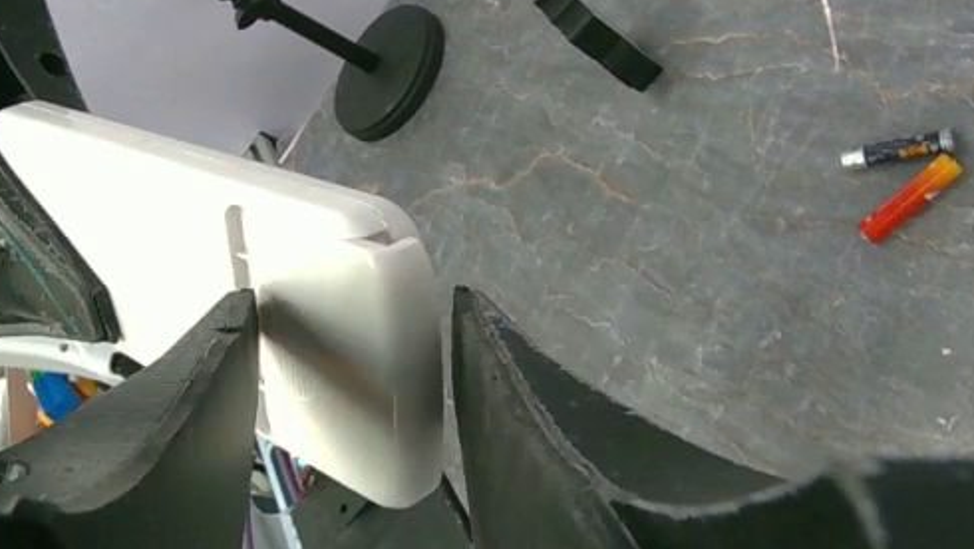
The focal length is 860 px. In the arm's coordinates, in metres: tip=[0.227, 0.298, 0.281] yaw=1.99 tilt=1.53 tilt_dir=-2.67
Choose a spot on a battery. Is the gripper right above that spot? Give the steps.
Battery: at (933, 144)
Spot straight below the gripper: (355, 306)
Offset right in the image ≈ 0.057 m
Offset up in the image ≈ 0.145 m
Image right, in the arm's axes = (cos(yaw), sin(yaw)) = (cos(1.99), sin(1.99)) = (-0.407, 0.913)
Image up, in the arm's axes = (-sin(yaw), cos(yaw)) = (-0.913, -0.407)
Move = offset right * image right + offset up * image up = 0.057 * (-0.407, 0.913) + 0.145 * (-0.913, -0.407) = (-0.156, -0.007) m
New position = tip + move = (0.227, 0.298) + (-0.156, -0.007) = (0.071, 0.291) m
Length of the move = sqrt((-0.156)^2 + (-0.007)^2) = 0.156 m
Lined up (within 0.02 m)? 0.156 >= 0.02, so no
